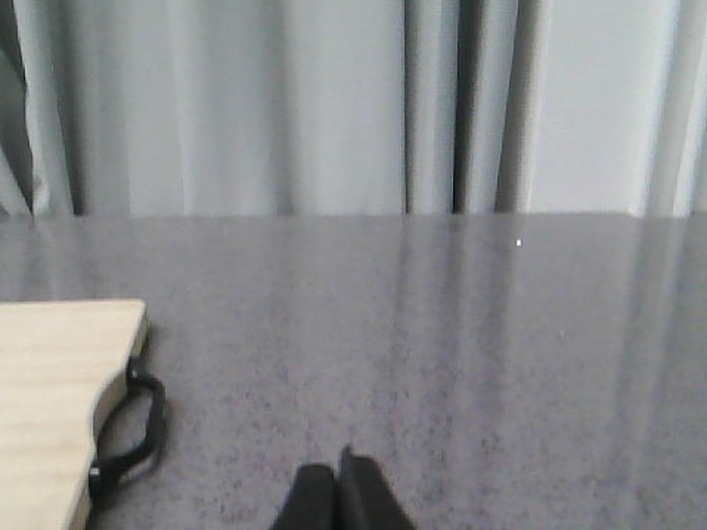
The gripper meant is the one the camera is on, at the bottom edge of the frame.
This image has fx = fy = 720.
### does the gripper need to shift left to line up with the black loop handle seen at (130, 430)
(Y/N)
Y

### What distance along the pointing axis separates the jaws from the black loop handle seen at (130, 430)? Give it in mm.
approximately 203 mm

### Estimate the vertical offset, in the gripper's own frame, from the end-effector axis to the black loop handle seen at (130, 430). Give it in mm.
down 98 mm

